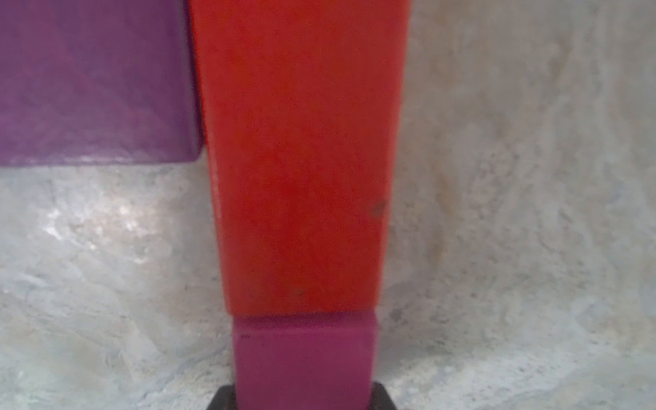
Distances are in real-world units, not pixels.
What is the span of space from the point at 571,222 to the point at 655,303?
0.04m

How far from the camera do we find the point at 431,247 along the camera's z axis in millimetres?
92

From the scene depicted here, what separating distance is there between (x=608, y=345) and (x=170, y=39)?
12.9 centimetres

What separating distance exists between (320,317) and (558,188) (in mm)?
58

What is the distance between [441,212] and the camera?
0.287 ft

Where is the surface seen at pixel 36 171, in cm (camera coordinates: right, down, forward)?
(-5.7, -0.6, 7.1)

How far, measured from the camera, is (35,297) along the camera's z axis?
0.09 m

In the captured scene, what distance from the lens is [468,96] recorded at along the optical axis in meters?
0.08

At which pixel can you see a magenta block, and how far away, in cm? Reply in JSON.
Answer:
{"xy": [303, 351], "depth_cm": 7.6}

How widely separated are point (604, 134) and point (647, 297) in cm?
4.8

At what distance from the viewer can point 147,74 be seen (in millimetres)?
52

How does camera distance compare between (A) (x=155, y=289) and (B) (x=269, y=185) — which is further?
(A) (x=155, y=289)

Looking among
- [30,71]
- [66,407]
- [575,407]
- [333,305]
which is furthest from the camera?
[575,407]

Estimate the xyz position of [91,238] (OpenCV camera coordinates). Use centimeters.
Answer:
(-5.1, 0.7, 8.0)

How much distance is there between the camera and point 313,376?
0.08m

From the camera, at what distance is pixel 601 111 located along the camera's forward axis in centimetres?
8.1

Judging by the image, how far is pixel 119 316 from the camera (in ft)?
0.30

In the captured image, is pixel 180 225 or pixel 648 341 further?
pixel 648 341
